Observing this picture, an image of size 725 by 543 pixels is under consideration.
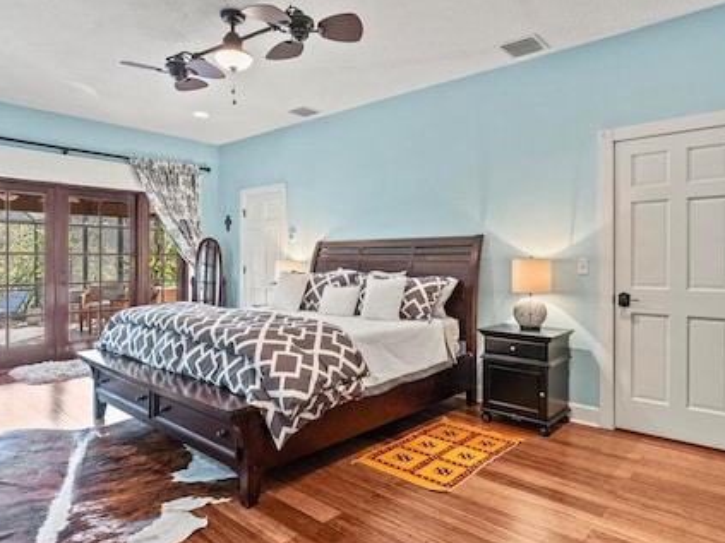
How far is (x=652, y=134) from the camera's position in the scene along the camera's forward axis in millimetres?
3466

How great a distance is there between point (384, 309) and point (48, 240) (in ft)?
13.3

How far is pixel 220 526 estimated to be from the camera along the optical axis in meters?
2.38

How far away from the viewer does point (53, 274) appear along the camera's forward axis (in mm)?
5620

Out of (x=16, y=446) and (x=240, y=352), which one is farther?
(x=16, y=446)

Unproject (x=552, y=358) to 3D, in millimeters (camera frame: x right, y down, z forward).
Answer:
(1343, 614, 3592)

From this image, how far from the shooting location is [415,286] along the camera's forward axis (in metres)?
4.20

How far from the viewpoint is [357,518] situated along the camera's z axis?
247cm

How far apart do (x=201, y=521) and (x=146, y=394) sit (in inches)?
40.6

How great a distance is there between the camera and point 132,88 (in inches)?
180

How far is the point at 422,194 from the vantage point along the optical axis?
4748mm

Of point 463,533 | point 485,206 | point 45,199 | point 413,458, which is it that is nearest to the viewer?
point 463,533

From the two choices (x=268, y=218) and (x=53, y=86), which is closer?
(x=53, y=86)

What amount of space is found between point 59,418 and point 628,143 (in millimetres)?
4703

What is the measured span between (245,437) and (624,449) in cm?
245

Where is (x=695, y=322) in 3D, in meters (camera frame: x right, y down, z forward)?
(2.21, 0.34, 3.38)

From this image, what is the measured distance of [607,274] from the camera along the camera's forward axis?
12.1 feet

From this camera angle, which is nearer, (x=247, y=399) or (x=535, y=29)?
(x=247, y=399)

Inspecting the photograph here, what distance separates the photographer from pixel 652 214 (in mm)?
3509

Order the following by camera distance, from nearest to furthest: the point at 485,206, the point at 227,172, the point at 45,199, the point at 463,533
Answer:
the point at 463,533, the point at 485,206, the point at 45,199, the point at 227,172

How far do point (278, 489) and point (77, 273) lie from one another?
4360 millimetres

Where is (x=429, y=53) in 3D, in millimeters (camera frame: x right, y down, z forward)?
(519, -1705, 3879)

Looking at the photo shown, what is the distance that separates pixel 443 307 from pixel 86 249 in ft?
14.2
